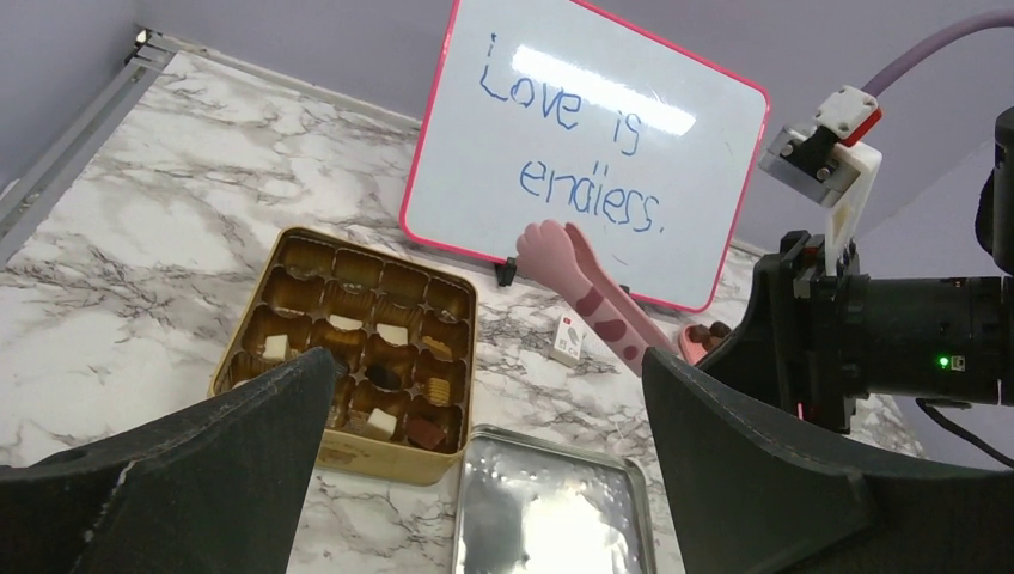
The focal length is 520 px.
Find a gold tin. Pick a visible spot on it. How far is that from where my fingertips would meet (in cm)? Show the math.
Where the fingertips would meet: pixel (486, 359), depth: about 14.9 cm
Gold tin: pixel (329, 278), depth: about 42.8 cm
Ahead = object depth - fingertip depth = 42.8 - 14.9 = 27.9 cm
Right of the fingertips: about -14.4 cm
Down from the fingertips: about -3.1 cm
Straight-line distance = sqrt(ahead^2 + right^2 + down^2) = sqrt(27.9^2 + (-14.4)^2 + (-3.1)^2) = 31.5 cm
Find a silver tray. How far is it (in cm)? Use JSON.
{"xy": [554, 517], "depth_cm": 44.0}
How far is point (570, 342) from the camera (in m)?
0.56
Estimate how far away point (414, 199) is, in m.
0.54
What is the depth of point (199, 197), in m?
0.49
